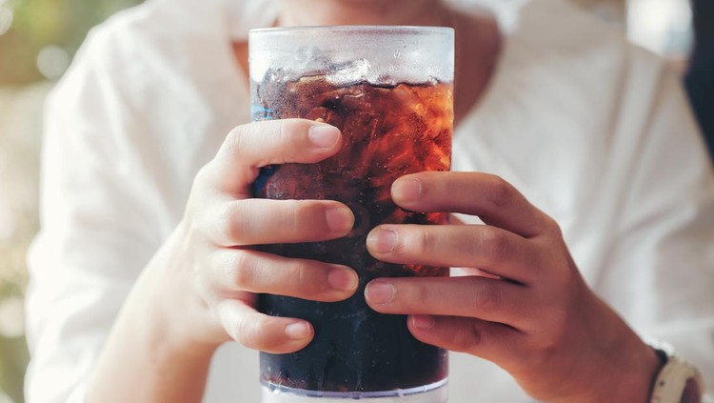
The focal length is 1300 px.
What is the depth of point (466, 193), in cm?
53.1
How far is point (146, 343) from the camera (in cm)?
66.3
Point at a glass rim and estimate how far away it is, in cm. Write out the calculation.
Pixel: (355, 29)
Opposite edges: (248, 32), (452, 29)
Size in the image = √((452 − 248)² + (32 − 29)²) = 204 px
Actual size ≈ 8.0 cm
Depth = focal length × actual size ÷ size in the image = 1300 × 8.0 ÷ 204 = 51.0 cm
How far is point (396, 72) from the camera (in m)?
0.517
